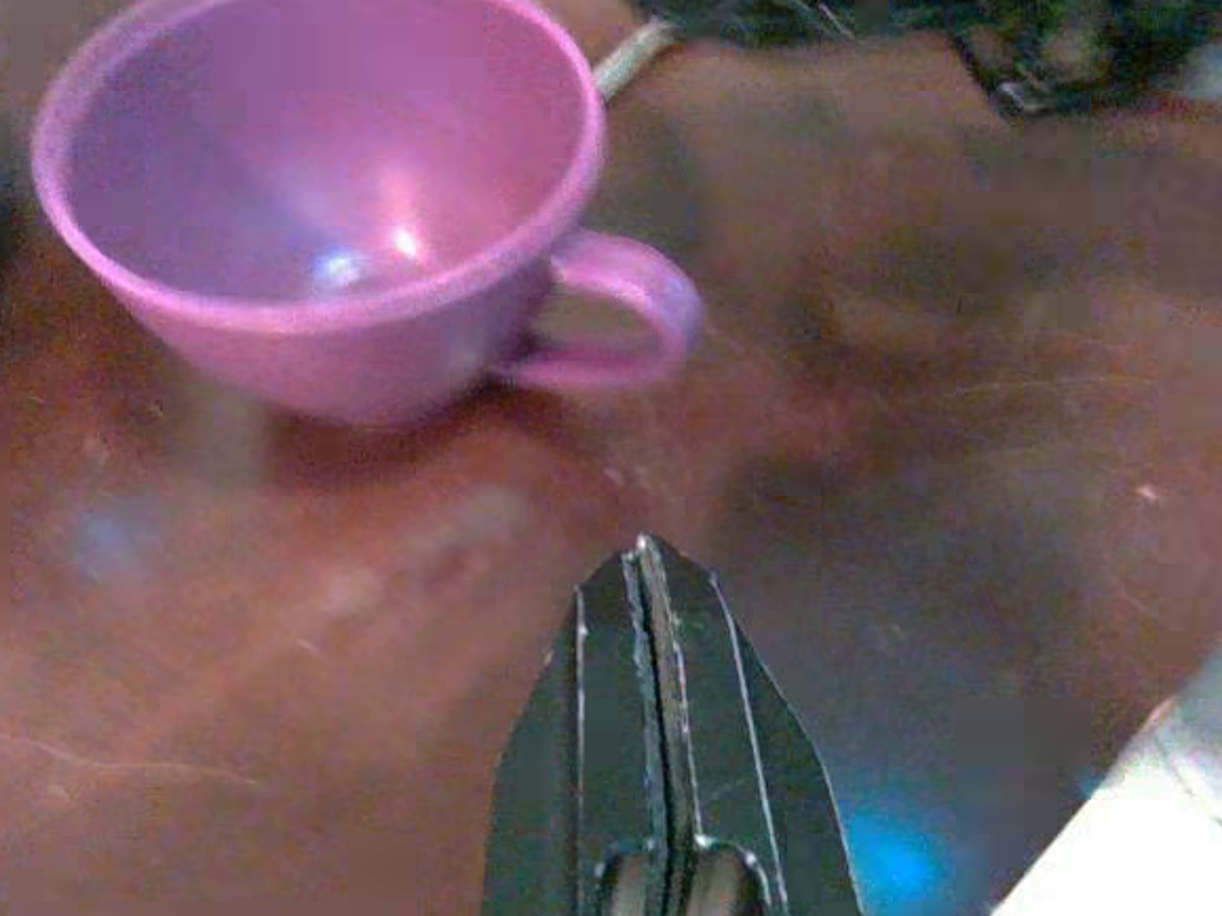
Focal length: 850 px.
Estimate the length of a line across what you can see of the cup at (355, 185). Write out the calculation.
Actual size ~ 9.6 cm
Endpoints: (55, 233), (604, 147)
Apparent size = sqrt((604 - 55)**2 + (233 - 147)**2) = 556 px
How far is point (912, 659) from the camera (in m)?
0.18
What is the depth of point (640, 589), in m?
0.10
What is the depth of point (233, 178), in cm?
19.4
